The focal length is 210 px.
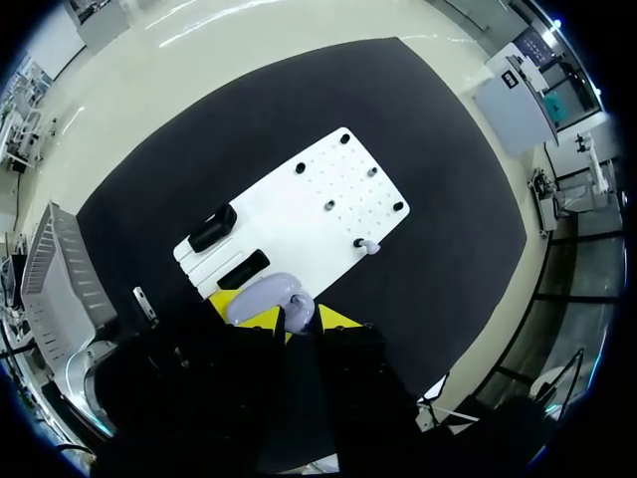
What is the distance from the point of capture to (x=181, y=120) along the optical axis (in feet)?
0.831

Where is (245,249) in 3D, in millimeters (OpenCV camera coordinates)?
(-73, 20, 245)

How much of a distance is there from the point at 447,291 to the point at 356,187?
0.762 ft

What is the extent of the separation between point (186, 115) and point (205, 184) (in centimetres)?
13.5

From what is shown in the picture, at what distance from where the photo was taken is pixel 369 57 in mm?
318

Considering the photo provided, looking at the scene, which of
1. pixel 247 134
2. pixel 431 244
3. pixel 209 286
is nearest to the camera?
pixel 209 286

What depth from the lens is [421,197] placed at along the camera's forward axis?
293 mm

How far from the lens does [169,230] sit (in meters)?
0.238

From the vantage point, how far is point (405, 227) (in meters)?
0.283

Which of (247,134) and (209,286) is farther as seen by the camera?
(247,134)

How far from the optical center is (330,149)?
0.273 meters

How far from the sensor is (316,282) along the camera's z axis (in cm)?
25.3

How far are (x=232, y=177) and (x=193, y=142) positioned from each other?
8.9cm

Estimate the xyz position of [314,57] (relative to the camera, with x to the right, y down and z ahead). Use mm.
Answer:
(14, -333, 297)

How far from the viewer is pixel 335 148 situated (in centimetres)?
27.5

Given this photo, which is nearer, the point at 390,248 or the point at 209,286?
the point at 209,286

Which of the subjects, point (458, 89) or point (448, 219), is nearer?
point (448, 219)

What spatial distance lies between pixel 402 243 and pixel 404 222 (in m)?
0.031

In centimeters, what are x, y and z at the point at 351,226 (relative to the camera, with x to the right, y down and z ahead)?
(5.8, -0.8, 26.7)

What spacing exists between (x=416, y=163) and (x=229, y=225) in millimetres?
295

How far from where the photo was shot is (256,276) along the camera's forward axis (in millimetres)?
244

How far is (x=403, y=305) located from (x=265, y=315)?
24.6 cm

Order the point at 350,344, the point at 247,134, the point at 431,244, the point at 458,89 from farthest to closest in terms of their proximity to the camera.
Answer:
1. the point at 458,89
2. the point at 431,244
3. the point at 247,134
4. the point at 350,344
